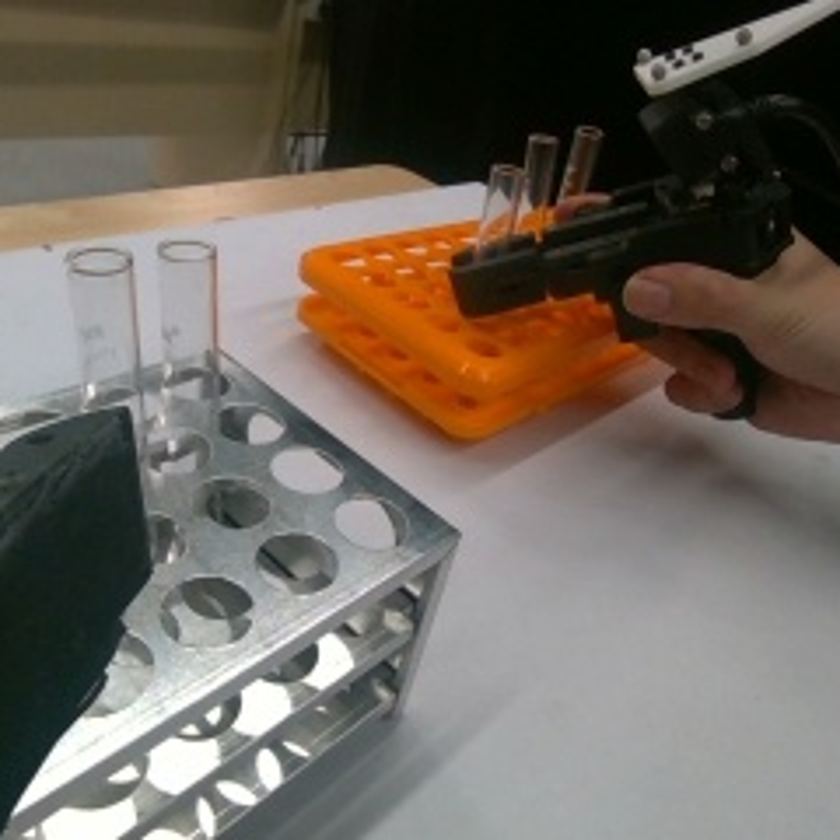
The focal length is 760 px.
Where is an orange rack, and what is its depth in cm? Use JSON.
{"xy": [481, 372], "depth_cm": 31.5}
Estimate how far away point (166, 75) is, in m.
1.617
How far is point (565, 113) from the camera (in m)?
1.281
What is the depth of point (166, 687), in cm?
13.8
